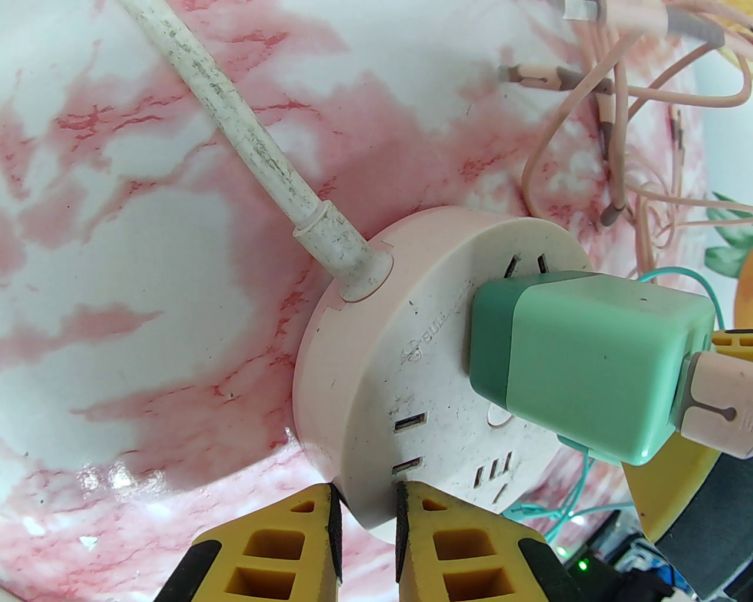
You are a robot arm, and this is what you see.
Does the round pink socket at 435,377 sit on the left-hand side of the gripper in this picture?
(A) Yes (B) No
(B)

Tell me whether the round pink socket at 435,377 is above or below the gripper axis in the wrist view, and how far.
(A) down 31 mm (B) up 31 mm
(B)

